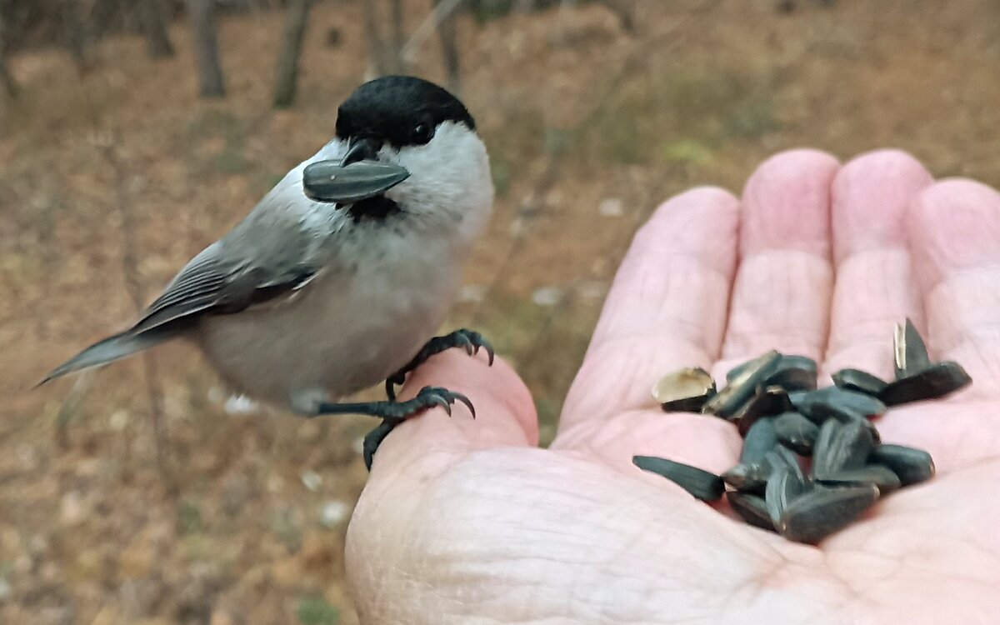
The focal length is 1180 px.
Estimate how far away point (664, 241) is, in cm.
24.6
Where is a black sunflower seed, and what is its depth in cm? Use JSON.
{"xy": [825, 512], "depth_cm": 16.2}
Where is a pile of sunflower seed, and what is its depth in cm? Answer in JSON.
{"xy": [806, 436], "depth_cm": 18.7}
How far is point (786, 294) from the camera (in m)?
0.23
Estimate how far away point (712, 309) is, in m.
0.23
